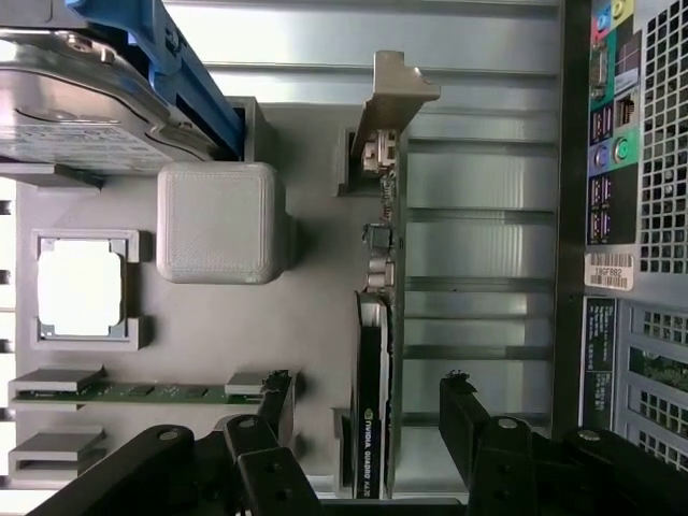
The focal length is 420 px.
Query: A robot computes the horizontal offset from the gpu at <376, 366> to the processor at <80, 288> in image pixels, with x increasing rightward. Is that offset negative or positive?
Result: negative
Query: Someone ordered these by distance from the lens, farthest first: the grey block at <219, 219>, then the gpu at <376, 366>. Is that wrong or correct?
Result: wrong
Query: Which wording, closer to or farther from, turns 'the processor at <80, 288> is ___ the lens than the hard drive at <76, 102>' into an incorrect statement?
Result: closer to
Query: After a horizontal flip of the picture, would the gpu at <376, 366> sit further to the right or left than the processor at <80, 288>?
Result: left
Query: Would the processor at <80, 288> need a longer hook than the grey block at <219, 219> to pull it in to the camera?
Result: yes
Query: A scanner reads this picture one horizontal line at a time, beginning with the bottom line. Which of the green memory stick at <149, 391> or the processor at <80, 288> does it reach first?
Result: the green memory stick
